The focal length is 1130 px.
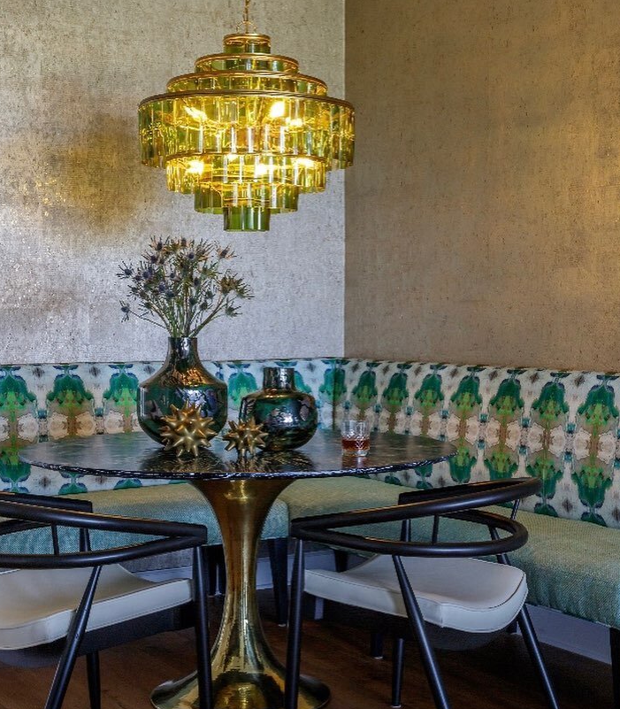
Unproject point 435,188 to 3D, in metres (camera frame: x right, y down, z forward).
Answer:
(0.54, -0.71, 4.81)

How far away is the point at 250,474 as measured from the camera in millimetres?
2741

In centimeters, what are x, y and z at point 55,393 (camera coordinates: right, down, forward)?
(-100, 15, 442)

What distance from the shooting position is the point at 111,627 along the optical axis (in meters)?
2.67

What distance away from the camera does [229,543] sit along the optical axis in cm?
332

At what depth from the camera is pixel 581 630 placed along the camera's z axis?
13.0 ft

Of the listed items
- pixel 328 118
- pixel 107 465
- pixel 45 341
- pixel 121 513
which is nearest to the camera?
pixel 107 465

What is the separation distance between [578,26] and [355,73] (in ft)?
4.61

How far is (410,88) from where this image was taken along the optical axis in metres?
4.94

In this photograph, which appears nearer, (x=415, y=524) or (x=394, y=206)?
(x=415, y=524)

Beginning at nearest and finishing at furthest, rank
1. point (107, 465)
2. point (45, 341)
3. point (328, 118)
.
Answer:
point (107, 465) → point (328, 118) → point (45, 341)

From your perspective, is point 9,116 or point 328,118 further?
point 9,116

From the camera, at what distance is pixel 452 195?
4.72 m

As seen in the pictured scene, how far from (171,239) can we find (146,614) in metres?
2.37

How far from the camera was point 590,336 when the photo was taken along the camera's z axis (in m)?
4.11

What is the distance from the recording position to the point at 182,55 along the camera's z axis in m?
4.92

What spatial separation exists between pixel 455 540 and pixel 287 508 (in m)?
0.75

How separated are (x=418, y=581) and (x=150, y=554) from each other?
28.2 inches

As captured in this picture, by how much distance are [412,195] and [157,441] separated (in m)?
2.18

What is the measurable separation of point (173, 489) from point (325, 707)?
1.23m

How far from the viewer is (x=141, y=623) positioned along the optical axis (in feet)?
9.02

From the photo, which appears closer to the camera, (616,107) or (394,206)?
(616,107)

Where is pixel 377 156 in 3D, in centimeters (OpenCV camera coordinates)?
(31, -91, 515)
